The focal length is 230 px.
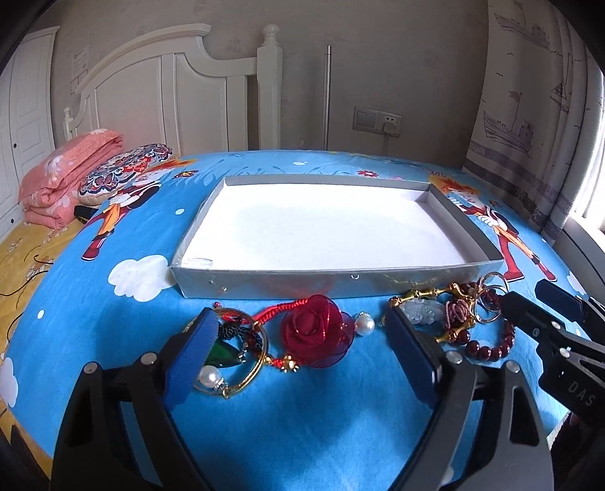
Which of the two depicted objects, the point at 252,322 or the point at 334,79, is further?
the point at 334,79

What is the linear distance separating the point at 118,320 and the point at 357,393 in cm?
18.5

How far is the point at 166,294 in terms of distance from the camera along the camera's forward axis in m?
0.166

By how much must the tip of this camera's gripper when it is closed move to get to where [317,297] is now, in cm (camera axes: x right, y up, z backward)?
(1.0, 0.6, -0.7)

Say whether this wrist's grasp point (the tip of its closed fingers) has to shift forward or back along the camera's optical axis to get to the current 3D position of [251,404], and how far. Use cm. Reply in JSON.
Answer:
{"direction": "back", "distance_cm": 2.3}

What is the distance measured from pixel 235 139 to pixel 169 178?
526 mm

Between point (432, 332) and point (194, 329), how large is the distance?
0.502 feet

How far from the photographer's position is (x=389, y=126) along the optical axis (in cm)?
71.7

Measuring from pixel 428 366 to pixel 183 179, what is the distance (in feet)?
1.351

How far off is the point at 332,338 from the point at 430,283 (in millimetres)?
98

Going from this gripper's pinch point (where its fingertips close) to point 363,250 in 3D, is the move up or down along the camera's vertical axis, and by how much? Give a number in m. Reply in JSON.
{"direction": "up", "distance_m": 0.033}

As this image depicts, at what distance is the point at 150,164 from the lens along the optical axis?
551 mm

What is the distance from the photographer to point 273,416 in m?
0.103

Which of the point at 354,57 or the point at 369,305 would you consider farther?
the point at 354,57

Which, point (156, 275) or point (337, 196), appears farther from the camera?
point (337, 196)

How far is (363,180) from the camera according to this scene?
11.43 inches

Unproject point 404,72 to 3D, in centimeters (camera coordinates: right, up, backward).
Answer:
(35.8, 61.6, -58.1)

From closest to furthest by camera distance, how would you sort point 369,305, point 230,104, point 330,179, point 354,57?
point 369,305, point 330,179, point 354,57, point 230,104

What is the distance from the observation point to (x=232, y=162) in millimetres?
406

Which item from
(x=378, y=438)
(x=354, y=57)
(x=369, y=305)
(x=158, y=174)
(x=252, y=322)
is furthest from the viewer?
(x=354, y=57)

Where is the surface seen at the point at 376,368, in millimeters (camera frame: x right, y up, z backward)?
(47, -75, -127)

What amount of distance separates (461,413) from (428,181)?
17.81 inches

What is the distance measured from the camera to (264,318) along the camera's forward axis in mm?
152

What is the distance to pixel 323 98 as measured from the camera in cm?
64.1

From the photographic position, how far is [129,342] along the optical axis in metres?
0.126

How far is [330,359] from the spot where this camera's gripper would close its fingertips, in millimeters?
34

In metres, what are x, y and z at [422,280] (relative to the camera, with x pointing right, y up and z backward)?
(0.093, -0.024, -0.162)
